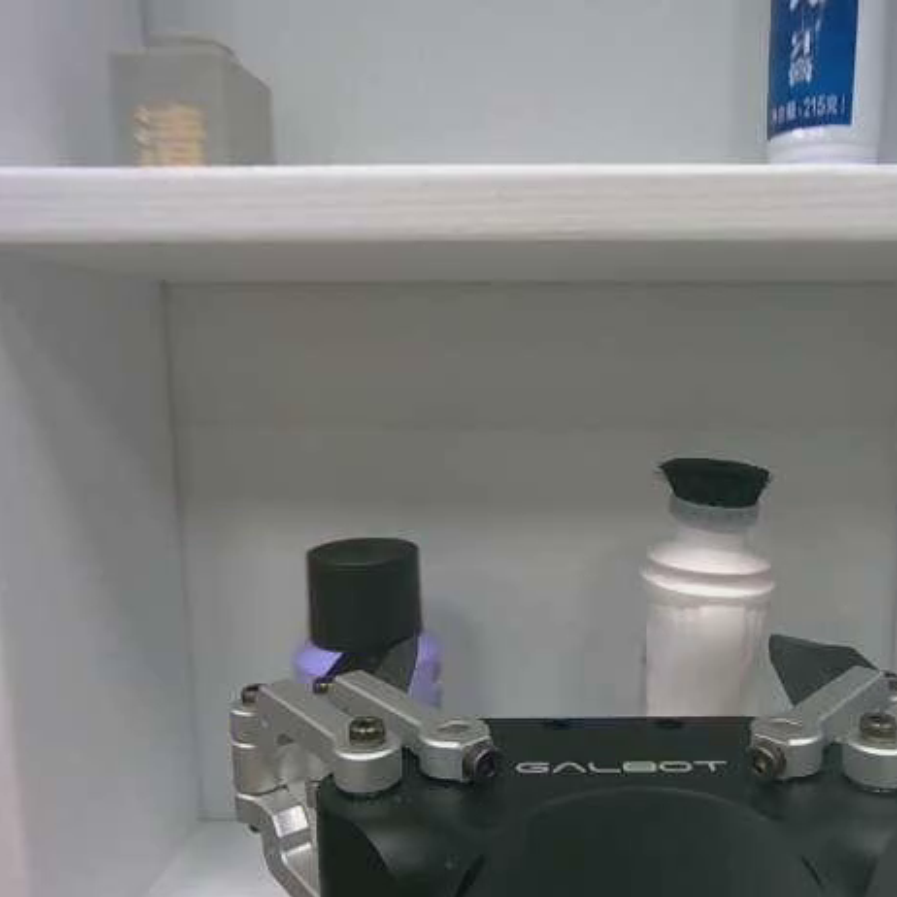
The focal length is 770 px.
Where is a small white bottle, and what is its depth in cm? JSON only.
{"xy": [711, 587], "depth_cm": 20.7}
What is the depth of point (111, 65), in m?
0.206
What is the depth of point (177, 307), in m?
0.258
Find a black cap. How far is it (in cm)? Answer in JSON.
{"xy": [365, 577], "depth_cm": 21.6}
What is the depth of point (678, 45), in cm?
24.1
